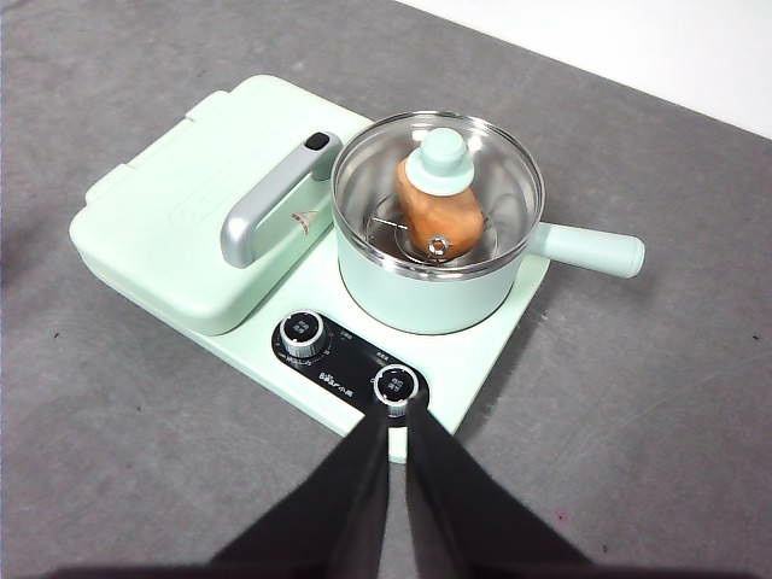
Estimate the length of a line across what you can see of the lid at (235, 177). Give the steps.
Physical size: about 25.4 cm
Edges: (128, 296), (312, 94)
Size in the image = sqrt((312 - 128)^2 + (296 - 94)^2) = 273 px
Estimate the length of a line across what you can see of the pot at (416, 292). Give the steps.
Physical size: about 15.7 cm
Edges: (446, 112), (504, 298)
Size in the image = sqrt((504 - 446)^2 + (298 - 112)^2) = 195 px
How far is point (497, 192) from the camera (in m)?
0.44
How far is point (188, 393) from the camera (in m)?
0.46
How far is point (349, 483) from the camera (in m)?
0.09
